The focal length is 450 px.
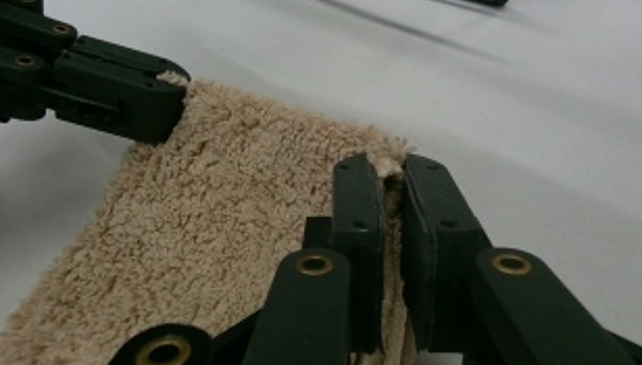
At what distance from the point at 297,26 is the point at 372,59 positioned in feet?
0.170

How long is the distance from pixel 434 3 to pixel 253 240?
0.134 metres

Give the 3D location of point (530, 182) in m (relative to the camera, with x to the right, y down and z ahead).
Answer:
(0.067, 0.000, 0.142)

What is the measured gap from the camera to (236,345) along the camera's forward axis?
0.214ft

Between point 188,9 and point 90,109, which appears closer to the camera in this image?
point 90,109

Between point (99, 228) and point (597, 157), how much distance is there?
0.565 feet

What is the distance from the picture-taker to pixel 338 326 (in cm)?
5.7

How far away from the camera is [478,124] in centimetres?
16.0

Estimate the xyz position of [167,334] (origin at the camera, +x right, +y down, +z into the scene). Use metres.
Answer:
(-0.019, 0.019, 0.060)

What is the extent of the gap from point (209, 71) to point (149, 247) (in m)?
0.107

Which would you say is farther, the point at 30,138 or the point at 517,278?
the point at 30,138

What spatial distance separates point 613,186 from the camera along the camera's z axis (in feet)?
0.431

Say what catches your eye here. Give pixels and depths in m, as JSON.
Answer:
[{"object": "towel", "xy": [219, 215], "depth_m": 0.155}]

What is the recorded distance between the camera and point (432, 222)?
7.6 centimetres

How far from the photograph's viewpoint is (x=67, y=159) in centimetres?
23.3

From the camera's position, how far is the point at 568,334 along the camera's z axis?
0.053m

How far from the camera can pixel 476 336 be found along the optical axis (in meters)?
0.071

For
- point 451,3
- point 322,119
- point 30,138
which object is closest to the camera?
point 322,119
